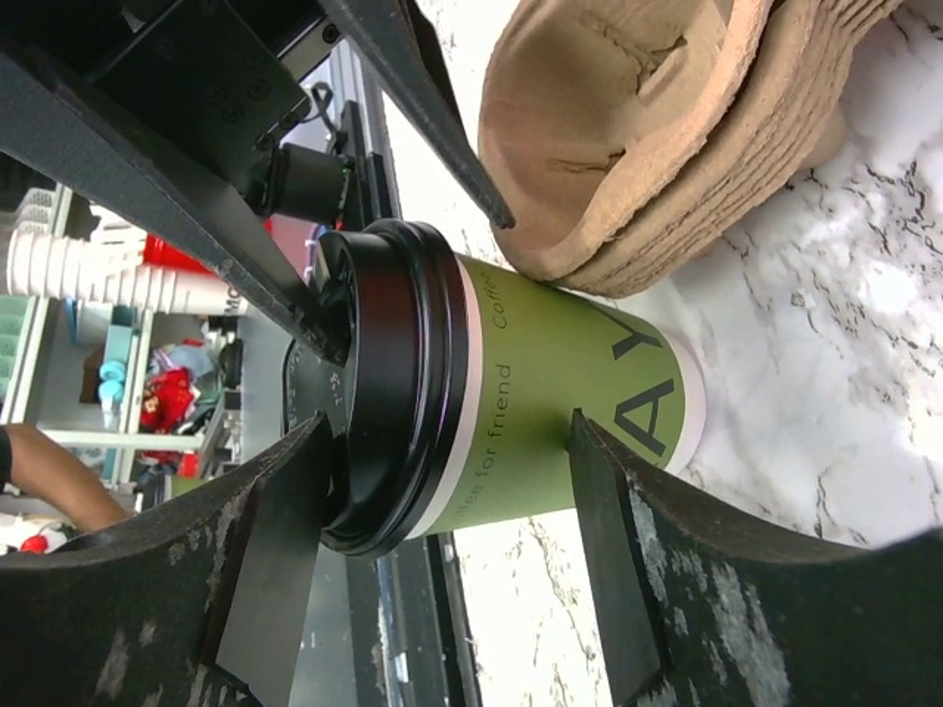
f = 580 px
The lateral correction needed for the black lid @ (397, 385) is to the left.
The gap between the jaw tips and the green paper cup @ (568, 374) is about 3.4cm.
